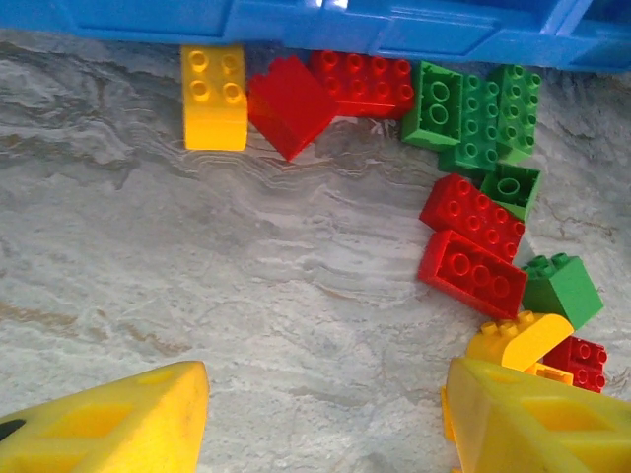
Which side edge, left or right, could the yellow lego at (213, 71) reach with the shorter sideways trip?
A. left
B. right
A. left
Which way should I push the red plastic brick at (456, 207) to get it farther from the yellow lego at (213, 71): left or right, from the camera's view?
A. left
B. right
B. right
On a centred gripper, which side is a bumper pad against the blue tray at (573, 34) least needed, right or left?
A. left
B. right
A. left
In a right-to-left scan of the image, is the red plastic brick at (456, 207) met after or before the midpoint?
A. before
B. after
A. before
